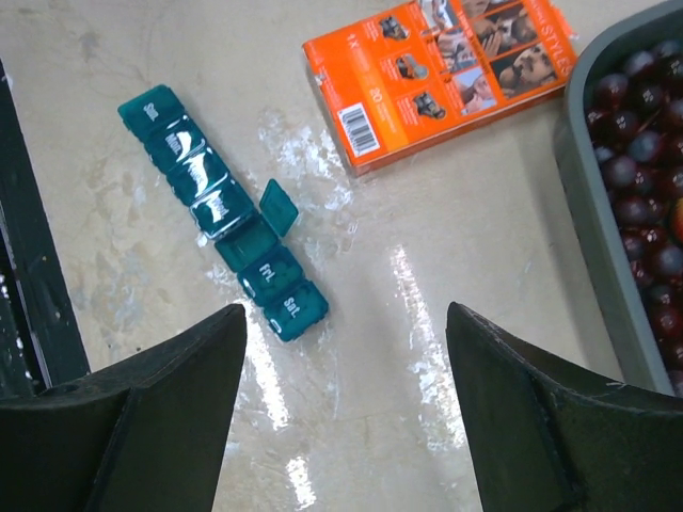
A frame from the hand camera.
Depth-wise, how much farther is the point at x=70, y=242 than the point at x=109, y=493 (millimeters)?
243

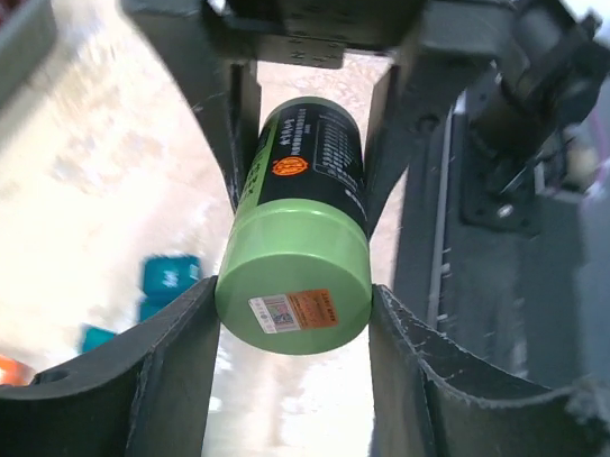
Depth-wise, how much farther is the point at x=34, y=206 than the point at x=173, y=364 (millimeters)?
253

